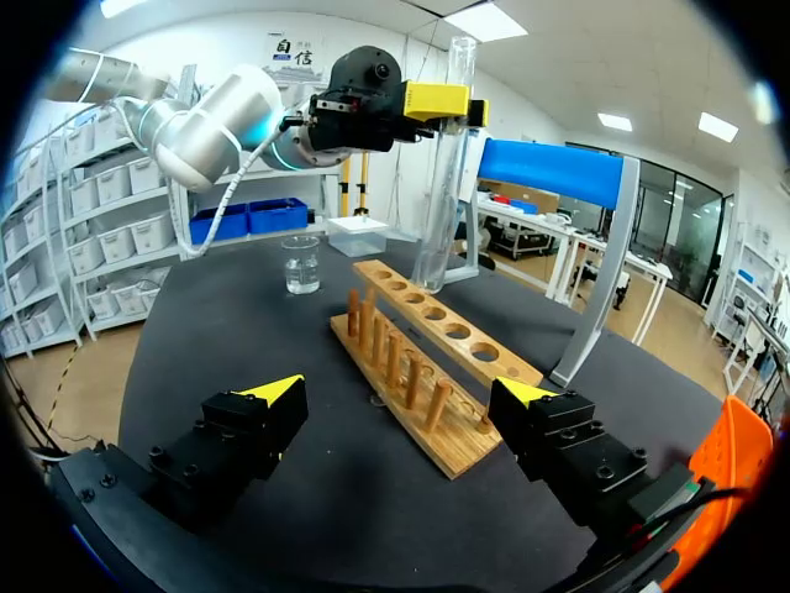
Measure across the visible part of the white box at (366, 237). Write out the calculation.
True size ≈ 19.9 cm
Edges: (327, 237), (405, 237)
Apparent size = 405 - 327 = 78 px
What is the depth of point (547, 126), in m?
3.739
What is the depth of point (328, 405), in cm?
22.3
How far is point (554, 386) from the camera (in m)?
0.252
